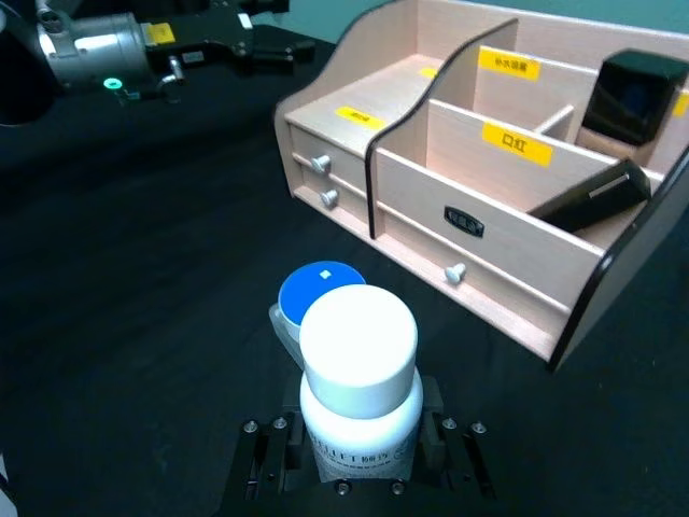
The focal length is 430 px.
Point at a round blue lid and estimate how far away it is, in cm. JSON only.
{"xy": [317, 279], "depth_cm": 26.4}
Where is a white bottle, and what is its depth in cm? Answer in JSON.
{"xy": [362, 392], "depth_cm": 11.7}
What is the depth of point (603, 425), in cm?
23.8
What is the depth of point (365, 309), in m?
0.129
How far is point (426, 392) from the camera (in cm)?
15.2
